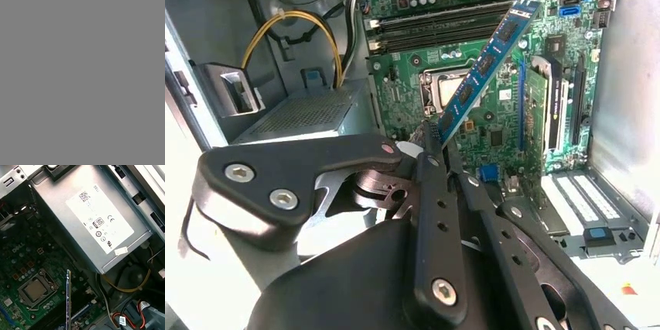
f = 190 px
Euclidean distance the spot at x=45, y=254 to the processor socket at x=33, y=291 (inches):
2.9
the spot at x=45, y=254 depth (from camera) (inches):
13.9
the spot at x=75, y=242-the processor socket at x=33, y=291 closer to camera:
spot at x=75, y=242
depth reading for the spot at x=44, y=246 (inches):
13.9
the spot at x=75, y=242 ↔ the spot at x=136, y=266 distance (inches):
8.0
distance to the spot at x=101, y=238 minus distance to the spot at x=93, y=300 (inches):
-4.6
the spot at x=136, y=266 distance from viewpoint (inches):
15.3
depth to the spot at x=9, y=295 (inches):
13.2
